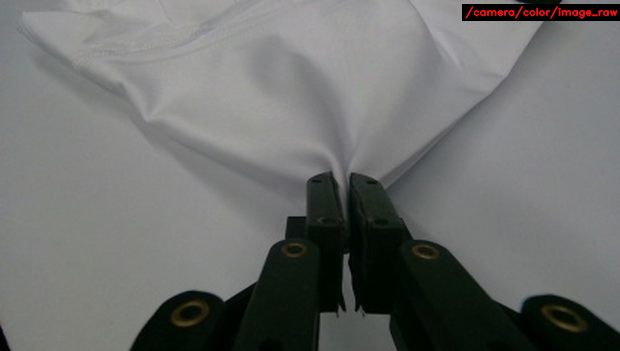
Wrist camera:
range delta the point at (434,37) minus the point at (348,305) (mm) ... 62
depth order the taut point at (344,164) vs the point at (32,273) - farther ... point at (32,273)
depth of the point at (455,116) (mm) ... 132
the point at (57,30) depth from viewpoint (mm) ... 168
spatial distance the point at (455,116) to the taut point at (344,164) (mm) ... 57
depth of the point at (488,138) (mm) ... 145
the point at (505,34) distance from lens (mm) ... 153
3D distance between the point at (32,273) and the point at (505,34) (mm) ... 239
